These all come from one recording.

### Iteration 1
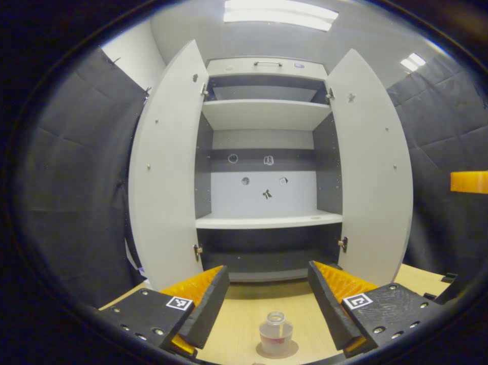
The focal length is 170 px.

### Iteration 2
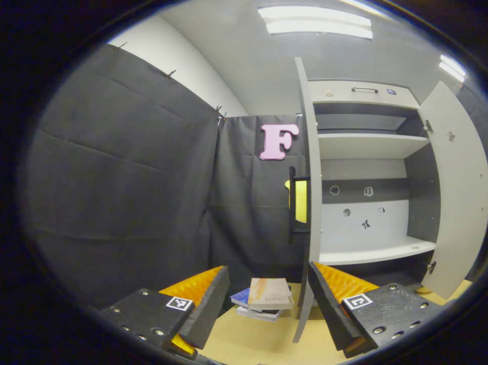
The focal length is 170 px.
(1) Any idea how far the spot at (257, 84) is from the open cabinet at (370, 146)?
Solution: About 104.8 in, straight-line.
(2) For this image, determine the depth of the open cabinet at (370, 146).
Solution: The camera is 18.0 in from the open cabinet at (370, 146).
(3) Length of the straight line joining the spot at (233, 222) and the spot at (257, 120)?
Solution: The distance is about 39.9 in.
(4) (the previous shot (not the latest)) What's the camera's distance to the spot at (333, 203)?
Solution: The depth is 20.7 in.
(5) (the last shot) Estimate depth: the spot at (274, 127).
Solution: Roughly 51.5 in from the viewpoint.
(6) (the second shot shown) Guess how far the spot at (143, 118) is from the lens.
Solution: The camera is 27.7 in from the spot at (143, 118).
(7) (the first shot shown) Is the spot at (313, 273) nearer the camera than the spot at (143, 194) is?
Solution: Yes
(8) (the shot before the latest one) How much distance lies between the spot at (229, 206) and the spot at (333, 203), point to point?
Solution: It comes to 16.7 in.
